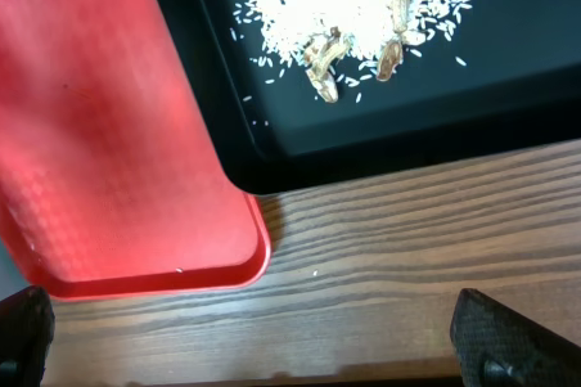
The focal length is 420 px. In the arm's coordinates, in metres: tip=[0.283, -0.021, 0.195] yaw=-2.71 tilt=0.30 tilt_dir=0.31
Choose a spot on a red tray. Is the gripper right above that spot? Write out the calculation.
Red tray: at (17, 16)
Spot straight below the gripper: (345, 94)
Offset right in the picture ≈ -0.268 m
Offset up in the picture ≈ 0.043 m
Picture right, in the arm's axes = (cos(yaw), sin(yaw)) = (cos(-2.71), sin(-2.71)) = (-0.908, -0.418)
Picture up, in the arm's axes = (-sin(yaw), cos(yaw)) = (0.418, -0.908)
Move = offset right × picture right + offset up × picture up = -0.268 × (-0.908, -0.418) + 0.043 × (0.418, -0.908) = (0.261, 0.073) m
Target = tip + move = (0.283, -0.021) + (0.261, 0.073) = (0.544, 0.052) m
Distance to move = √(0.261² + 0.073²) = 0.271 m
Lined up (within 0.02 m)? 0.271 ≥ 0.02, so no
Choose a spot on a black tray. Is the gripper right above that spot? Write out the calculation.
Black tray: at (559, 44)
Spot straight below the gripper: (345, 94)
Offset right in the picture ≈ 0.112 m
Offset up in the picture ≈ 0.039 m
Picture right, in the arm's axes = (cos(yaw), sin(yaw)) = (cos(-2.71), sin(-2.71)) = (-0.908, -0.418)
Picture up, in the arm's axes = (-sin(yaw), cos(yaw)) = (0.418, -0.908)
Move = offset right × picture right + offset up × picture up = 0.112 × (-0.908, -0.418) + 0.039 × (0.418, -0.908) = (-0.085, -0.082) m
Target = tip + move = (0.283, -0.021) + (-0.085, -0.082) = (0.198, -0.103) m
Distance to move = √((-0.085)² + (-0.082)²) = 0.118 m
Lined up (within 0.02 m)? 0.118 ≥ 0.02, so no
